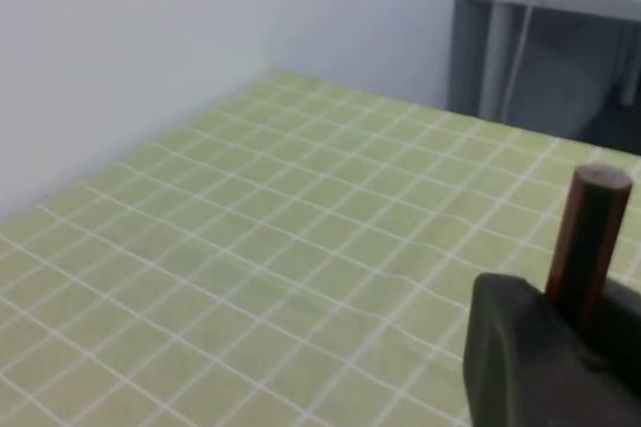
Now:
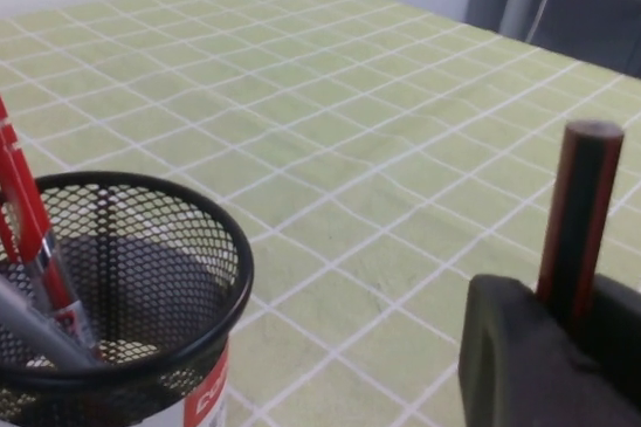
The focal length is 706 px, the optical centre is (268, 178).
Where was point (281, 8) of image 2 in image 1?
[278, 132]
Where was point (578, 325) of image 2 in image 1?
on the gripper
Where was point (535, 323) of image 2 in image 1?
on the gripper
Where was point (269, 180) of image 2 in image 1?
[296, 354]
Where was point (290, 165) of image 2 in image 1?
[312, 331]
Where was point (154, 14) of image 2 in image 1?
[167, 167]
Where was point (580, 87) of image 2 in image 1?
[562, 172]
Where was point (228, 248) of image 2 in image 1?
out of view
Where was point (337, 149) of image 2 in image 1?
[350, 301]
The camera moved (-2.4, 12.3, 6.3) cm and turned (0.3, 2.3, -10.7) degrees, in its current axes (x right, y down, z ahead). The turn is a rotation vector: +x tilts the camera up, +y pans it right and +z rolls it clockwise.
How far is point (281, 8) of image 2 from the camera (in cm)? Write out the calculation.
Match in image 1: (278, 132)
Lens distortion: small
Without the rotation = (278, 132) rotated by (-0.3, -2.3, 10.7) degrees = (258, 136)
Disparity in y = 136 - 8 = 128 px
Pixels from centre = 136 - 178 = -42 px
Depth = (focal length * move down - pixels from centre * move ahead) / disparity = (706 * 12.3 - (-42) * 6.3) / 128 = (8683.8 - (-264.6)) / 128 = 8948.4 / 128 = 69.9 cm
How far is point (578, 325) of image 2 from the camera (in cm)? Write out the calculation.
Match in image 1: it moves with the camera, so can't triangulate
Depth by eye ≈ 10.6 cm
